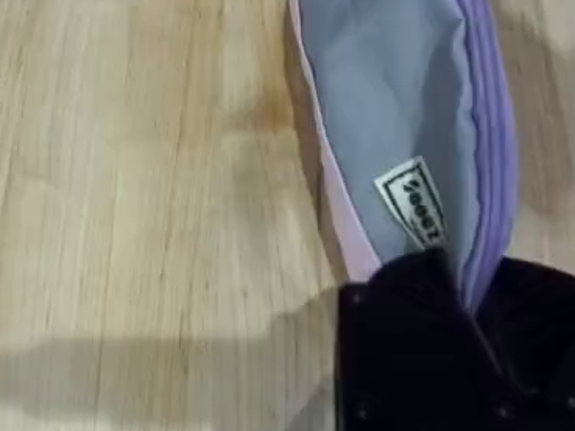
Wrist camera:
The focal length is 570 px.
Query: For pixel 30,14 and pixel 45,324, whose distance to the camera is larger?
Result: pixel 30,14
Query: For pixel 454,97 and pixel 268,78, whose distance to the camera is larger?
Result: pixel 268,78
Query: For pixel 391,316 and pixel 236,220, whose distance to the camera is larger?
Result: pixel 236,220
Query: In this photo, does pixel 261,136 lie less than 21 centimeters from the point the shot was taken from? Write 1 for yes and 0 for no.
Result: 0
